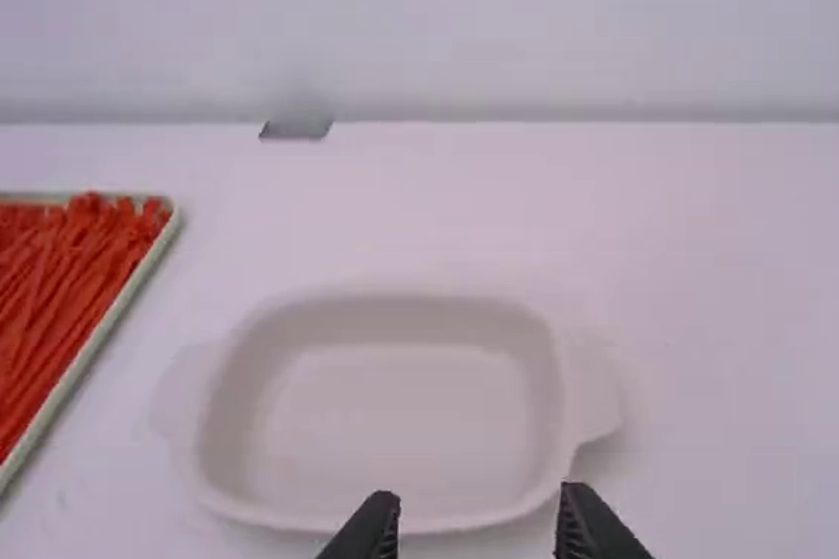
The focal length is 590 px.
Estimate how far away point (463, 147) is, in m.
0.514
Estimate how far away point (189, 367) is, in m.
0.312
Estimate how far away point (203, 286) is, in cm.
41.0
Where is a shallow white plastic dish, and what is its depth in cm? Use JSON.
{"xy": [454, 399], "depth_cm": 33.6}
